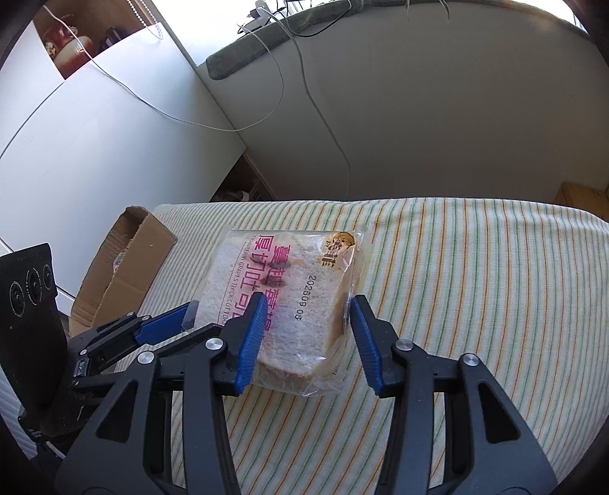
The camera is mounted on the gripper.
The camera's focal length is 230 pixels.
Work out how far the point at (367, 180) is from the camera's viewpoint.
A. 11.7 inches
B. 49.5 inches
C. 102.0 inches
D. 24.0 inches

D

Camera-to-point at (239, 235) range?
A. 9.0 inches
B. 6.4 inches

B

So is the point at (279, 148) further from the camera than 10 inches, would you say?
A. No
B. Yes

B

